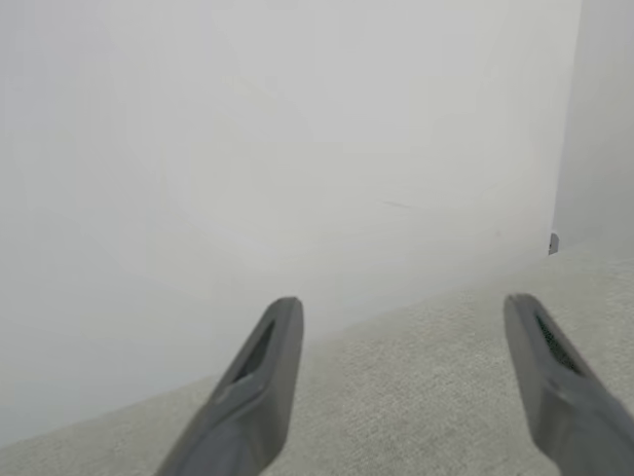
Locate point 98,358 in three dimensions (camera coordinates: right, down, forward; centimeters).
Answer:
(-16.1, 8.9, 41.1)

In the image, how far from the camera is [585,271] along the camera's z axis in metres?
0.34

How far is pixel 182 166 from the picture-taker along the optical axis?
39.3 centimetres

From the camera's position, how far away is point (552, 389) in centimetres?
7.5

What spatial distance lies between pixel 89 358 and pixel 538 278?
33.4 centimetres

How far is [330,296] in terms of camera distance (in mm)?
491

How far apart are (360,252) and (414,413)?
0.891 ft

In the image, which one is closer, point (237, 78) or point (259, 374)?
point (259, 374)

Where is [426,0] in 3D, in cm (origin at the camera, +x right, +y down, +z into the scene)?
(9.6, -21.1, 43.6)

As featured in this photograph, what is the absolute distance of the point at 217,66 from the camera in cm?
37.9

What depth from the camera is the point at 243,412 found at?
0.255 ft

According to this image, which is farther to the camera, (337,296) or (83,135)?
(337,296)

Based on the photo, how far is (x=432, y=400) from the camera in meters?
0.23

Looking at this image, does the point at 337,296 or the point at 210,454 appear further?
the point at 337,296

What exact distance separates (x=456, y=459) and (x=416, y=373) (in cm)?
6.2

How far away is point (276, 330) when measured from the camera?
9.4cm

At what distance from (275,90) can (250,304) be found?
0.18 m

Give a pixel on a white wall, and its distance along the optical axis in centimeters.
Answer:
(161, 135), 37.9 centimeters
